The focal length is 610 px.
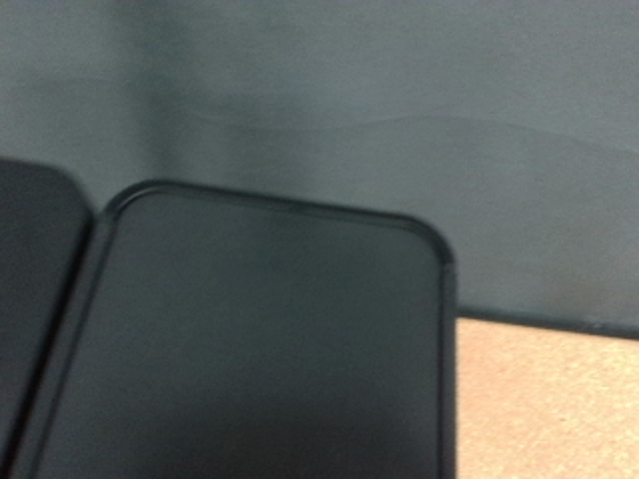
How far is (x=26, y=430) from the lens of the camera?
17.0cm

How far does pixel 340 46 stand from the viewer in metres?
0.328

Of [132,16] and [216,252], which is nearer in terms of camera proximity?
[216,252]

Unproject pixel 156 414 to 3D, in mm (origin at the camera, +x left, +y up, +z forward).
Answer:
(49, -50, 175)

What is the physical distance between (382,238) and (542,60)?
0.644 ft

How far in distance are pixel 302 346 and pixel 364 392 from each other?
23 mm

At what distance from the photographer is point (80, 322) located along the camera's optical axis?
18.5 centimetres

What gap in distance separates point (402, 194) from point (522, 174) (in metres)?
0.081

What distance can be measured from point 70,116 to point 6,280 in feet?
0.759

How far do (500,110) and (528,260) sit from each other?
0.514ft

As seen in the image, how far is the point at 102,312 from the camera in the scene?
187 millimetres

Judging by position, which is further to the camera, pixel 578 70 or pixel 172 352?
pixel 578 70

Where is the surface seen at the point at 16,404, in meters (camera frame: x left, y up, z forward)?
(0.087, -0.046, 0.172)

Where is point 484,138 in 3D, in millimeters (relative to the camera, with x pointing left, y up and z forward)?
(-99, 64, 391)

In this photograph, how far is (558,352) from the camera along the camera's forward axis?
524mm

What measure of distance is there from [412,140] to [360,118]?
0.040 meters

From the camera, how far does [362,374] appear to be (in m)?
0.185

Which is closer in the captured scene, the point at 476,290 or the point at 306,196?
the point at 306,196

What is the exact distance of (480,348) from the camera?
1.705 feet

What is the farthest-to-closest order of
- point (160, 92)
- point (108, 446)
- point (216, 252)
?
point (160, 92) → point (216, 252) → point (108, 446)

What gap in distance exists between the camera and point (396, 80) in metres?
0.351

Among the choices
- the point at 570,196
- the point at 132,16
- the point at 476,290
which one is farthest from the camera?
the point at 476,290

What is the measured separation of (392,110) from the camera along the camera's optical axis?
368 mm
